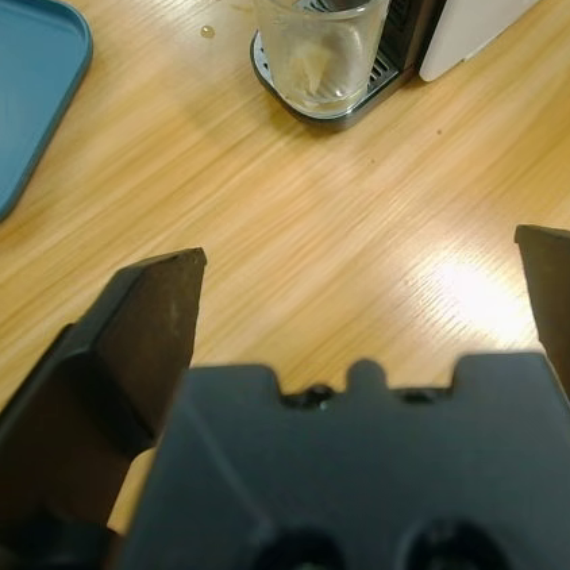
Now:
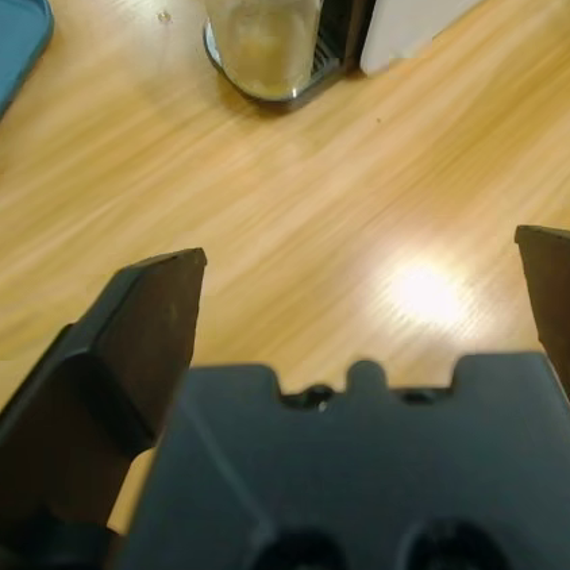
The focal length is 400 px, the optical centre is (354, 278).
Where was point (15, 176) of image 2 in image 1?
[61, 213]
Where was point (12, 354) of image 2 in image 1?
hidden
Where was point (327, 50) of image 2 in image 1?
[384, 60]
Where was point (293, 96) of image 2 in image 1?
[348, 113]
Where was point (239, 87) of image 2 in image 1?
[290, 105]
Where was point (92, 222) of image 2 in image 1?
[141, 259]
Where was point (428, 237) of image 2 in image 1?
[498, 262]
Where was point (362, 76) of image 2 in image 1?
[421, 84]
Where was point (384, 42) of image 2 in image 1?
[448, 46]
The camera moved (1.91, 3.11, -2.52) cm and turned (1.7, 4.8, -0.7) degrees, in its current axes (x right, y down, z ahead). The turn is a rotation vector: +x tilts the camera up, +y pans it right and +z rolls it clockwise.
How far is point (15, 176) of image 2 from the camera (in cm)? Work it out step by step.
In image 1: (61, 213)
Lens distortion: small
Without the rotation = (61, 213) rotated by (-1.7, -4.8, 0.7) degrees = (8, 217)
Disparity in y = 217 - 176 = 41 px
Pixels from centre = 217 - 278 = -61 px
Depth = (focal length * move down - pixels from centre * move ahead) / disparity = (400 * 3.11 - (-61) * (-2.52)) / 41 = (1244 - 153.72) / 41 = 1090.28 / 41 = 26.6 cm
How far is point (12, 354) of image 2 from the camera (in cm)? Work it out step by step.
In image 1: hidden, so can't triangulate
Estimated depth ≈ 24.5 cm
